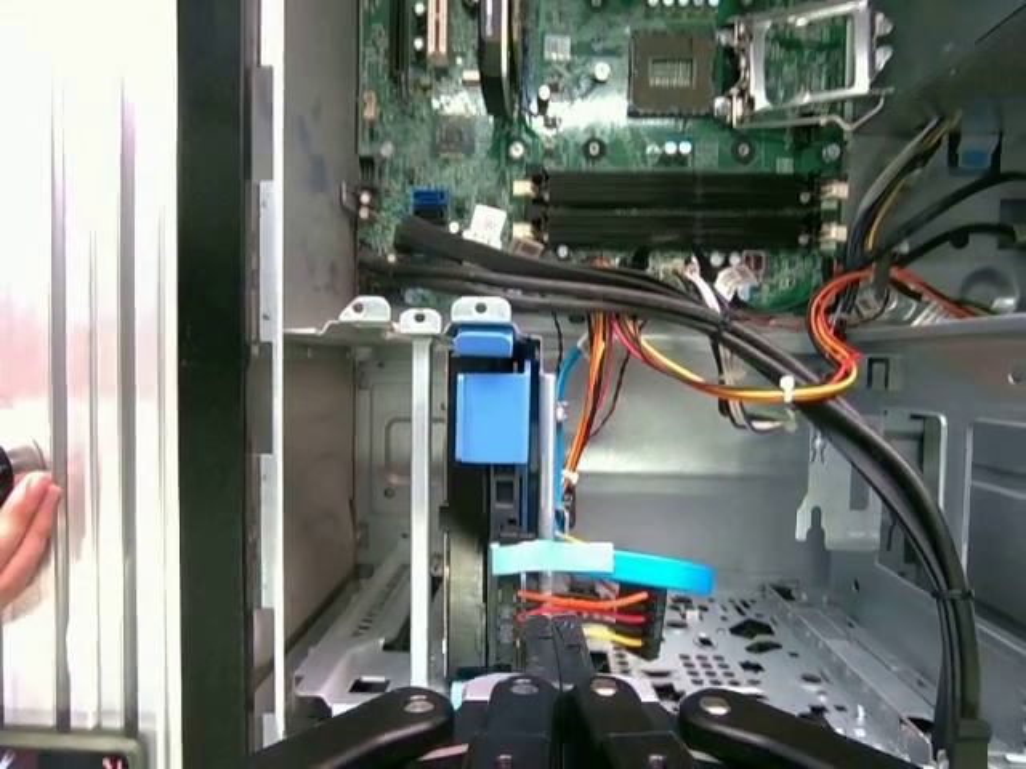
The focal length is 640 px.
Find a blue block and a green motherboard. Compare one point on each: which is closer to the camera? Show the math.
Blue block: at (492, 401), depth ≈ 18.5 cm
Green motherboard: at (428, 135), depth ≈ 32.1 cm
Depths: 18.5 < 32.1
Closer to the camera: blue block
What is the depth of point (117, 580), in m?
0.358
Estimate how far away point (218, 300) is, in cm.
17.0
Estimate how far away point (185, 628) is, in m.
0.174
